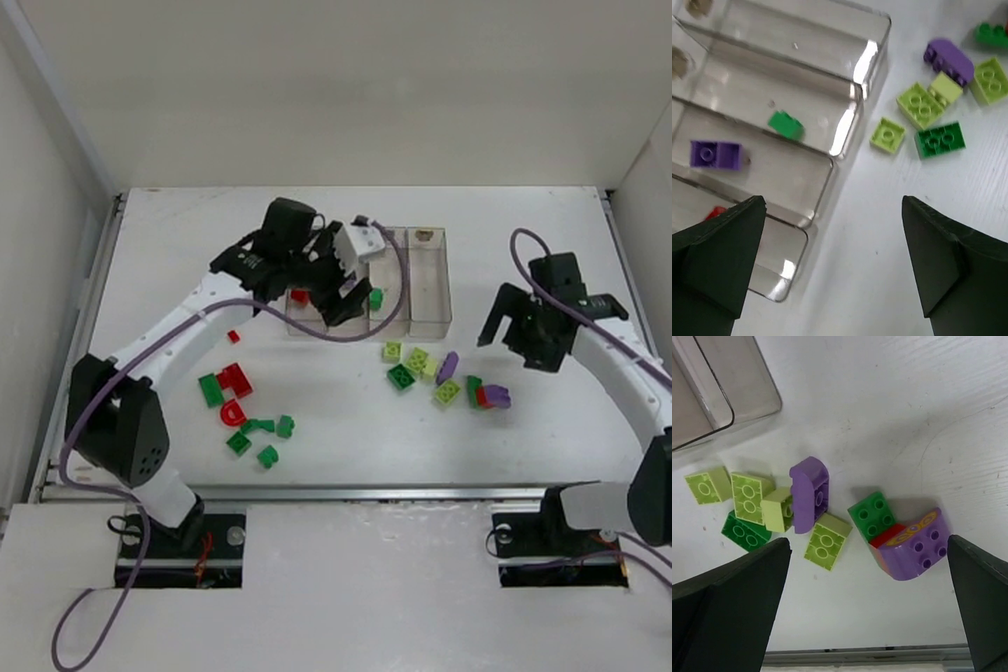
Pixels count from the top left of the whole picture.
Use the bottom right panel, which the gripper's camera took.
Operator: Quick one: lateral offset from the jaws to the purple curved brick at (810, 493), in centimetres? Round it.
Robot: Probably 5 cm left.
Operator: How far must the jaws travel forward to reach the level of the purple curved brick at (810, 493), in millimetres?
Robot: About 71 mm, forward only.
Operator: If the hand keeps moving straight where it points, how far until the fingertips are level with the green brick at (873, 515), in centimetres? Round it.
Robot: 6 cm along the approach axis.
